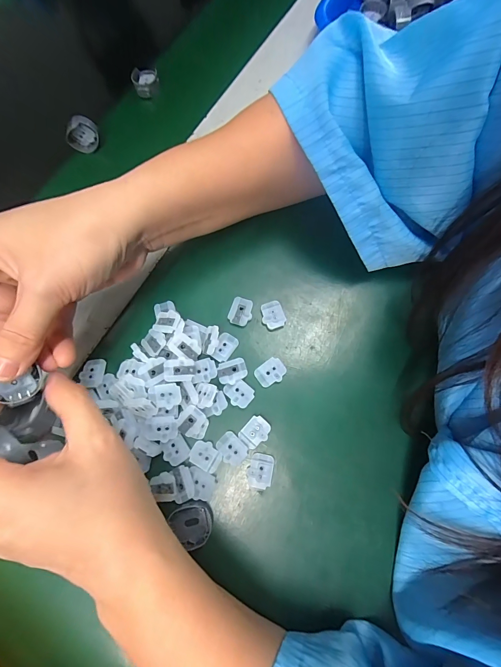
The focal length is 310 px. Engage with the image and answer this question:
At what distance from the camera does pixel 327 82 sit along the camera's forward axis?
0.617ft

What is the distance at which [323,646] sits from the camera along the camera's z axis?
0.541 feet

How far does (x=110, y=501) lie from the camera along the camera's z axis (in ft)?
0.489

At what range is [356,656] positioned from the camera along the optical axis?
164 millimetres

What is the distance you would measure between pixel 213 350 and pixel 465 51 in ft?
0.696

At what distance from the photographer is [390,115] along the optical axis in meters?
0.178

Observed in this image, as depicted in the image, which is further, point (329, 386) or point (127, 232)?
point (329, 386)

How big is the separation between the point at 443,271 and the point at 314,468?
0.160m

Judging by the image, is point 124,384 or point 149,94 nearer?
point 124,384

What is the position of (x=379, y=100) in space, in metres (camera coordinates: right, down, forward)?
(0.075, -0.136, 0.181)

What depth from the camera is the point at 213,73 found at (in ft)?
1.906

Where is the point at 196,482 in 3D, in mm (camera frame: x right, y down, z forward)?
(-36, 100, 208)

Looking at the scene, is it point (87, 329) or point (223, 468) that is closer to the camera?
point (223, 468)

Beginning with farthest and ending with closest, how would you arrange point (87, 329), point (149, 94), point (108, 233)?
point (149, 94)
point (87, 329)
point (108, 233)

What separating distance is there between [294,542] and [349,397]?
4.06 inches

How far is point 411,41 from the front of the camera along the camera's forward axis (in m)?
0.187

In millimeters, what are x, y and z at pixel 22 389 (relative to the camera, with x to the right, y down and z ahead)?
(-125, 30, 171)

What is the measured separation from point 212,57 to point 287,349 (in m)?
0.595

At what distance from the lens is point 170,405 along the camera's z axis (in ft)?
0.706

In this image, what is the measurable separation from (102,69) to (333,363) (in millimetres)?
1161

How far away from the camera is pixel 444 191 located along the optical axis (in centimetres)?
18.8

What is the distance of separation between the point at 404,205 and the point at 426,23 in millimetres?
104

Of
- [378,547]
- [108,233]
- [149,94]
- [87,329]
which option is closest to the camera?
[108,233]
